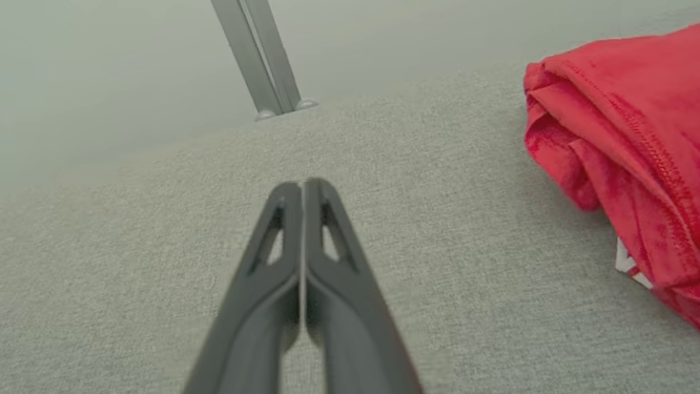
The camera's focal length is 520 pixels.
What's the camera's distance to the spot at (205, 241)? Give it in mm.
356 mm

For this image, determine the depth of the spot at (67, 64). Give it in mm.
755 mm

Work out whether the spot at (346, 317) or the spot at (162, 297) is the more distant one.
the spot at (162, 297)

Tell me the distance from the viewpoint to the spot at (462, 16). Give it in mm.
734 mm

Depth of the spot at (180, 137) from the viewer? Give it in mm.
839 mm

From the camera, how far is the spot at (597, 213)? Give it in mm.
294 mm

